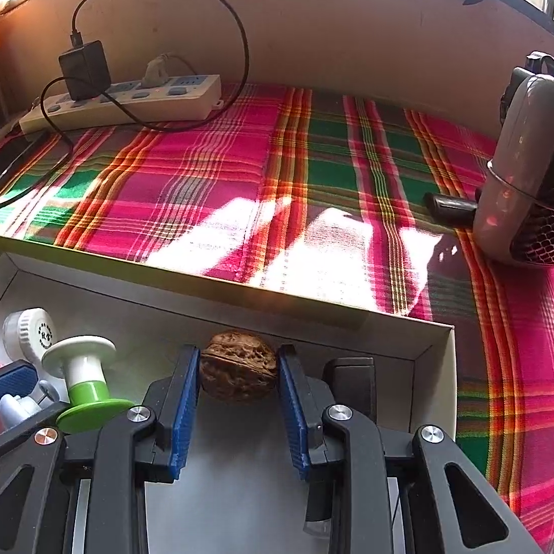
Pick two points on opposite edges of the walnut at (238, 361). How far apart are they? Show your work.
Real size ≈ 2.7 cm
Opposite edges: (238, 331), (238, 401)
Size in pixels = 401 − 331 = 70 px
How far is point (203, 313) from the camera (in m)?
0.137
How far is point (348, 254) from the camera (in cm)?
16.6
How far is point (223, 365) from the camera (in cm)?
10.8
